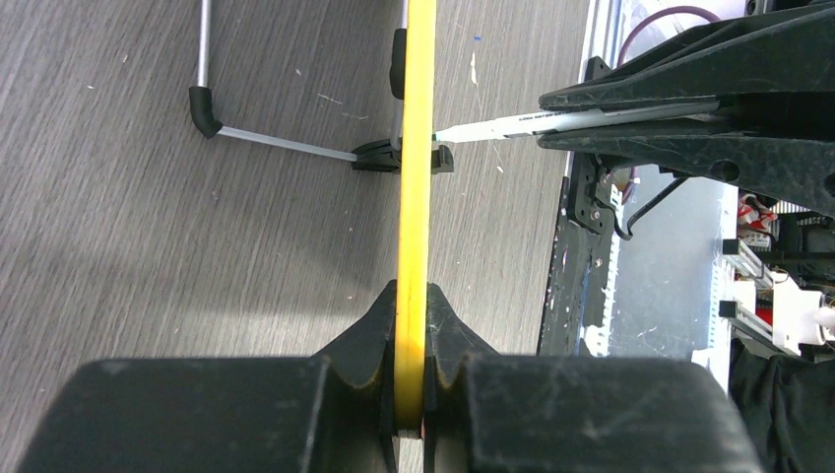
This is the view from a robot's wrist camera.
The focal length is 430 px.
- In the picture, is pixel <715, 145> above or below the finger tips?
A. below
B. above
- B
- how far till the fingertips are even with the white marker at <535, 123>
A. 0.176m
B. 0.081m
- B
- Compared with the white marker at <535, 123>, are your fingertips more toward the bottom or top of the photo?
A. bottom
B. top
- A
